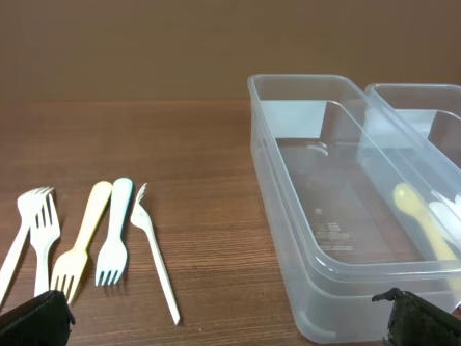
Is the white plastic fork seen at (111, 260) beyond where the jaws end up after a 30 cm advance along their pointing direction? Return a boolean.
false
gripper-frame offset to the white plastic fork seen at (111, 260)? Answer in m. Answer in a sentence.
The fingertips will meet the white plastic fork seen at (111, 260) after a gripper-frame move of 0.11 m to the left, 0.12 m down and 0.17 m forward.
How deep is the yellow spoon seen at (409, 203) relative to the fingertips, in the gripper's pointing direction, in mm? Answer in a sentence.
Moving straight along its axis, the tool tip reaches the level of the yellow spoon seen at (409, 203) after 220 mm.
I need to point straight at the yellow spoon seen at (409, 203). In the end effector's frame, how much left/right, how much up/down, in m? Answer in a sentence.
To center the yellow spoon seen at (409, 203) on the tool axis, the gripper moves 0.18 m to the right and 0.09 m down.
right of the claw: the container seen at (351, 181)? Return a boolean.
true
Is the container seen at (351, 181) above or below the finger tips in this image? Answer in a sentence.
In the image, the container seen at (351, 181) is above the finger tips.
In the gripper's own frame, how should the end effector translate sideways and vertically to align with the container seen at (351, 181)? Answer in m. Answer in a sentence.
Aligning the claw with the container seen at (351, 181) in the gripper's own frame takes 0.15 m to the right and 0.10 m down.
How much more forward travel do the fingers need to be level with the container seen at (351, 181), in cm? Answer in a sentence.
The gripper's remaining advance to be level with the container seen at (351, 181) is 31 cm.
